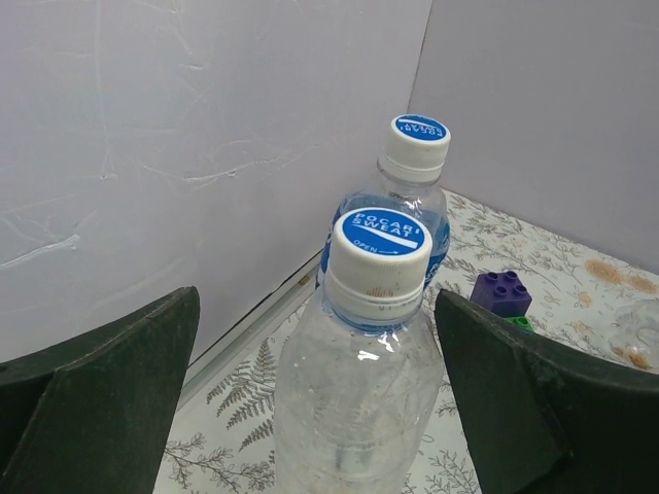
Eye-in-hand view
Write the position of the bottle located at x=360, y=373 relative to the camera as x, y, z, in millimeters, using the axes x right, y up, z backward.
(14, -45, -148)

